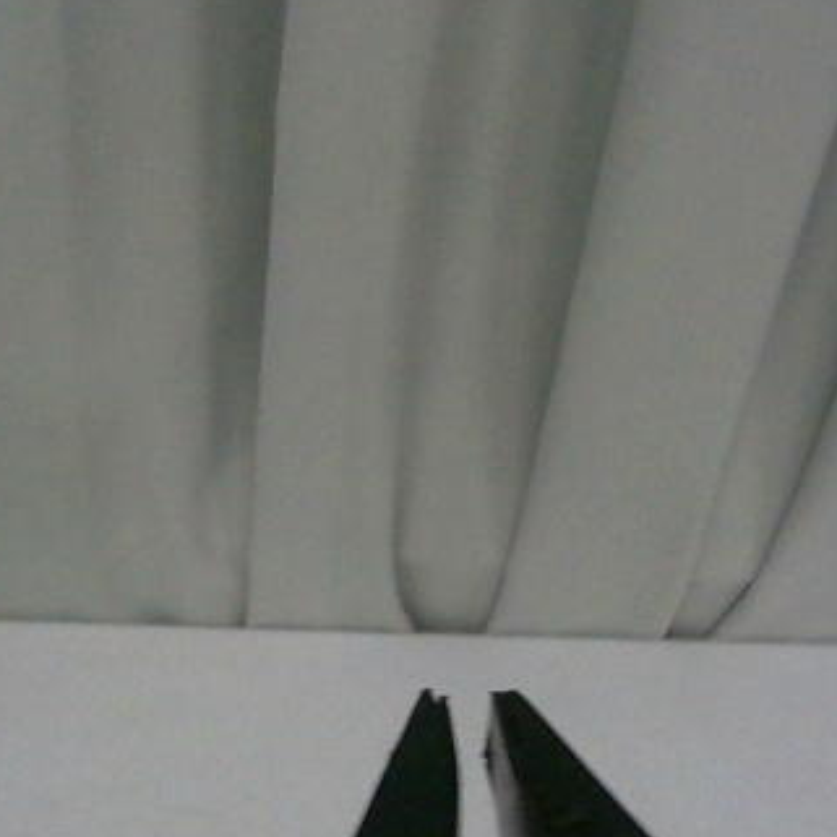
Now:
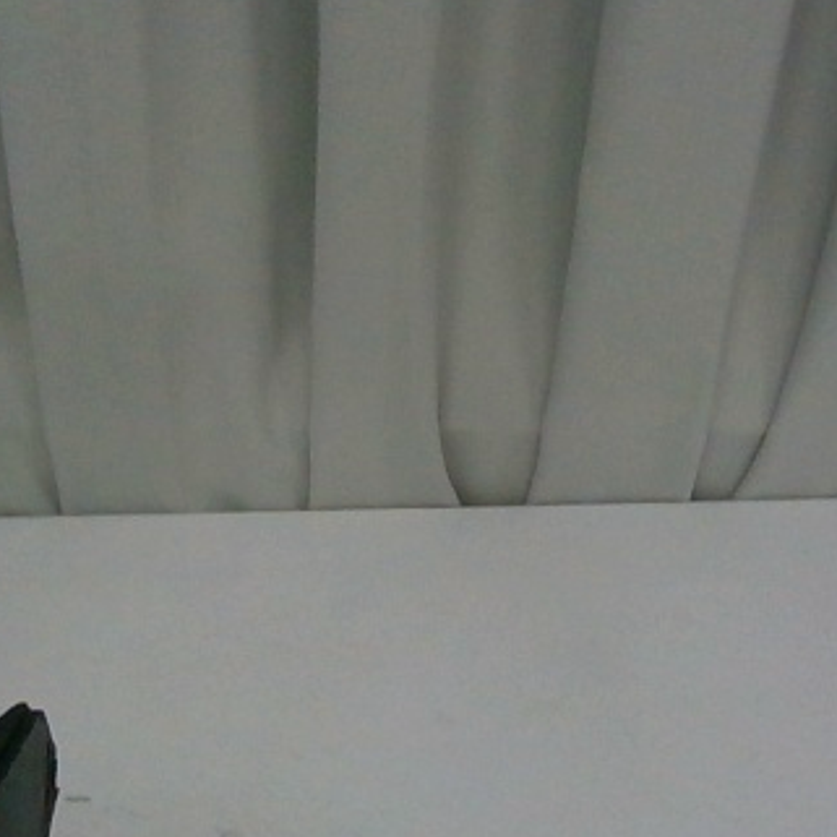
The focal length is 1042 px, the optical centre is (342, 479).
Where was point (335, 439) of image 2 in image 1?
[277, 561]
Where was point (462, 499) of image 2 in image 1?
[415, 625]
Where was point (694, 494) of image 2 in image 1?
[669, 632]
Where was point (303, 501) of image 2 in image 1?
[241, 619]
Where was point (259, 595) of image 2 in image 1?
[180, 739]
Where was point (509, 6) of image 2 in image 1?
[503, 117]
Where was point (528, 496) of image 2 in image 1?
[487, 626]
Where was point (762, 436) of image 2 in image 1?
[749, 582]
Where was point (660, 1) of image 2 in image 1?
[678, 131]
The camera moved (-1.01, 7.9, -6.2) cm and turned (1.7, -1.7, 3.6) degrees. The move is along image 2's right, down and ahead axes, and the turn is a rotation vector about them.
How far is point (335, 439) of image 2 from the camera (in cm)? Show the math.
Same point in image 1: (277, 561)
Lens distortion: small
Without the rotation = (277, 561) rotated by (-1.7, 1.7, -3.6) degrees = (314, 595)
Disparity in y = 595 − 439 = 156 px
Pixels from centre = 595 − 479 = 116 px
Depth = (focal length × move down − pixels from centre × move ahead) ÷ disparity = (1042 × 7.9 − 116 × (-6.2)) ÷ 156 = (8231.8 − (-719.2)) ÷ 156 = 8951 ÷ 156 = 57.4 cm
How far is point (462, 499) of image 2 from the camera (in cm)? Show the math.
Same point in image 1: (415, 625)
Lens distortion: small
Without the rotation = (415, 625) rotated by (-1.7, 1.7, -3.6) degrees = (457, 651)
Disparity in y = 651 − 499 = 152 px
Pixels from centre = 651 − 479 = 172 px
Depth = (focal length × move down − pixels from centre × move ahead) ÷ disparity = (1042 × 7.9 − 172 × (-6.2)) ÷ 152 = (8231.8 − (-1066.4)) ÷ 152 = 9298.2 ÷ 152 = 61.2 cm
